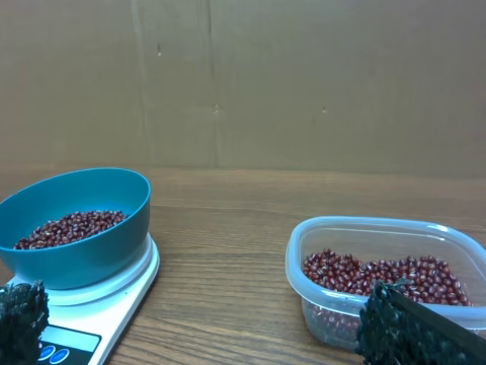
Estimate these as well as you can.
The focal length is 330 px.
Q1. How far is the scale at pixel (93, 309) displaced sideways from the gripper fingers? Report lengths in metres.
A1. 0.111 m to the left

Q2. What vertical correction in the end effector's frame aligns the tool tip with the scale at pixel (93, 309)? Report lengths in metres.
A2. 0.169 m down

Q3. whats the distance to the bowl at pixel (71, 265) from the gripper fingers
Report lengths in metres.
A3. About 0.226 m

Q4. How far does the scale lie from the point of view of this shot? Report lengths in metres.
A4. About 0.311 m

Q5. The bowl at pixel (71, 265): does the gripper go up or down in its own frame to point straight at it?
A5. Down

